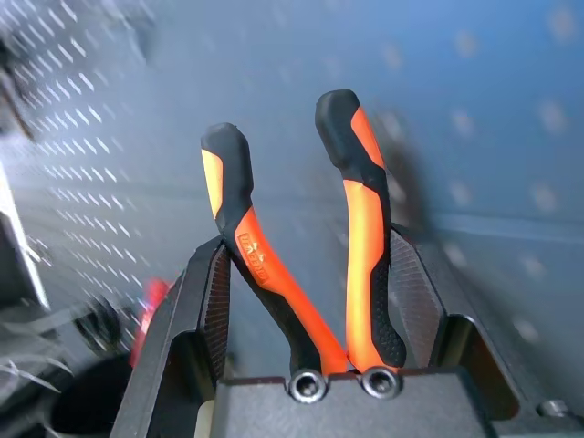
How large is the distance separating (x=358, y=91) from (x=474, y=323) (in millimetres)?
105

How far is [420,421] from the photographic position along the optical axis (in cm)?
6.3

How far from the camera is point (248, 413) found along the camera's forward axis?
0.07 m

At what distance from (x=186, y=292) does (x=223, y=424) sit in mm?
46

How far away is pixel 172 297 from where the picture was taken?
10.1 centimetres

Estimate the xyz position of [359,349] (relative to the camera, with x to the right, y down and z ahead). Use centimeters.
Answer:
(2.3, 4.2, 11.5)

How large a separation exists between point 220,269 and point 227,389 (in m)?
0.05

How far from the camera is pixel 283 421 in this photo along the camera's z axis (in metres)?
0.06

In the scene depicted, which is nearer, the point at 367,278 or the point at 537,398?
the point at 537,398

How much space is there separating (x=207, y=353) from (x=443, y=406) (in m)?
0.06

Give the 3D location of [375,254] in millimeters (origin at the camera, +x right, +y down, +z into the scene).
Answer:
(30, 12, 121)

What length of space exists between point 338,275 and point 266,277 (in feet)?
0.25

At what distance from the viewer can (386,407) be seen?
65mm

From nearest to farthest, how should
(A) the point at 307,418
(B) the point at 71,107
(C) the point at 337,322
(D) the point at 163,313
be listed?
(A) the point at 307,418 → (D) the point at 163,313 → (C) the point at 337,322 → (B) the point at 71,107

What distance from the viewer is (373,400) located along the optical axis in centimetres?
6.6

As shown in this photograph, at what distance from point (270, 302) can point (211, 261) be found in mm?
24

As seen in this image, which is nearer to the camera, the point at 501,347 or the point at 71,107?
the point at 501,347

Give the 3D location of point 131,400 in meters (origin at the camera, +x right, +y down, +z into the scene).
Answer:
(-0.033, 0.038, 0.075)

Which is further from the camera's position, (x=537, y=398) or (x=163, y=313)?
(x=163, y=313)

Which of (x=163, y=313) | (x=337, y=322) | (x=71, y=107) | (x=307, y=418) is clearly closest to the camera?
(x=307, y=418)

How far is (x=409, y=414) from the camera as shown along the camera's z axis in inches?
2.51

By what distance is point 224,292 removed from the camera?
0.12 metres

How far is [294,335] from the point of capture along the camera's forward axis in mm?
120
